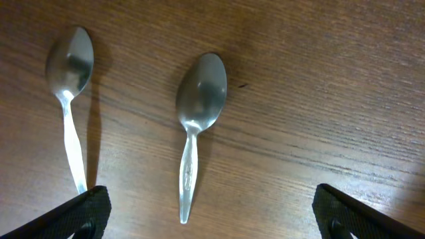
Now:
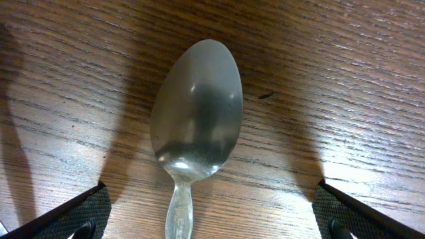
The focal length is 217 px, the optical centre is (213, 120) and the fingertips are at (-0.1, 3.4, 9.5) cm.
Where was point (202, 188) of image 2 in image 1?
[205, 149]
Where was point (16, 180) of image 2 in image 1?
[91, 136]
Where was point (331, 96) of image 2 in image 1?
[282, 87]
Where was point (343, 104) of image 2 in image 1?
[290, 92]
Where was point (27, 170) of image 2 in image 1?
[99, 130]
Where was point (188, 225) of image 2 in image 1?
[194, 170]
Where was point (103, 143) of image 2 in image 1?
[146, 113]
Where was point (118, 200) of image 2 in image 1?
[150, 155]
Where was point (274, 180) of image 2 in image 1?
[252, 144]
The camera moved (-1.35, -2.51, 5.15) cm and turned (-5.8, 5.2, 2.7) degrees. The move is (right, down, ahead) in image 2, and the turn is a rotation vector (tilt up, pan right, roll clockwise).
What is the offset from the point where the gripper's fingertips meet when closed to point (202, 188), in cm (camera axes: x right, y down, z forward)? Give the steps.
Match in image 1: (205, 149)
Lens distortion: small
With the camera's turn undone = (205, 149) rotated by (5.8, -5.2, -2.7) degrees = (186, 128)
Parallax in y = 128 - 188 = -60 px
Pixels from centre = 128 - 120 = 8 px
Depth = (focal length * move down - pixels from centre * move ahead) / parallax = (217 * (-2.51) - 8 * 5.15) / (-60) = (-544.67 - 41.2) / (-60) = -585.87 / (-60) = 9.8 cm
Right of the camera = (x - centre x) * depth / focal length = (202 - 213) * 9.8 / 217 = -0.5 cm
Down from the camera = (y - centre y) * depth / focal length = (188 - 120) * 9.8 / 217 = 3.1 cm
From the fingertips = (right, down, depth) - fingertips = (-0.5, 3.1, 9.8) - (-0.1, 3.4, 9.5) = (-0.4, -0.3, 0.3) cm
Between the fingers? yes
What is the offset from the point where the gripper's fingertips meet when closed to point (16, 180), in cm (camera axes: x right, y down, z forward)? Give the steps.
Match in image 1: (91, 136)
Lens distortion: small
With the camera's turn undone = (91, 136) rotated by (5.8, -5.2, -2.7) degrees = (65, 121)
Parallax in y = 121 - 180 = -59 px
Pixels from centre = 121 - 120 = 1 px
Depth = (focal length * move down - pixels from centre * move ahead) / parallax = (217 * (-2.51) - 1 * 5.15) / (-59) = (-544.67 - 5.15) / (-59) = -549.82 / (-59) = 9.3 cm
Right of the camera = (x - centre x) * depth / focal length = (16 - 213) * 9.3 / 217 = -8.4 cm
Down from the camera = (y - centre y) * depth / focal length = (180 - 120) * 9.3 / 217 = 2.6 cm
From the fingertips = (right, down, depth) - fingertips = (-8.4, 2.6, 9.3) - (-0.1, 3.4, 9.5) = (-8.3, -0.8, -0.2) cm
Between the fingers? no
